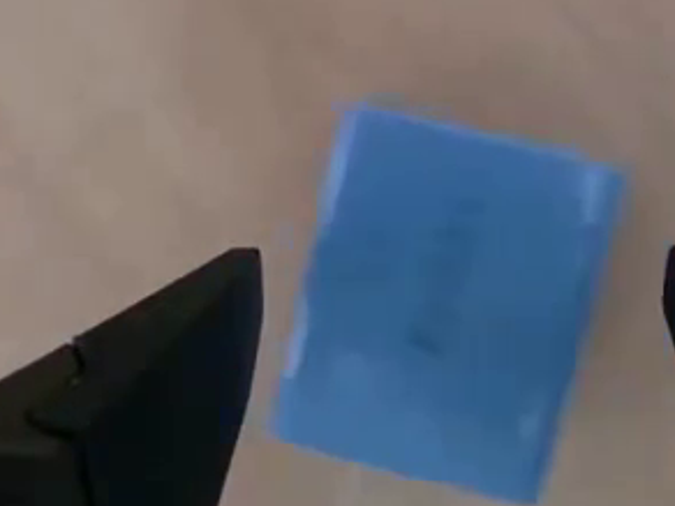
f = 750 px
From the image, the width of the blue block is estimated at 0.042 m.
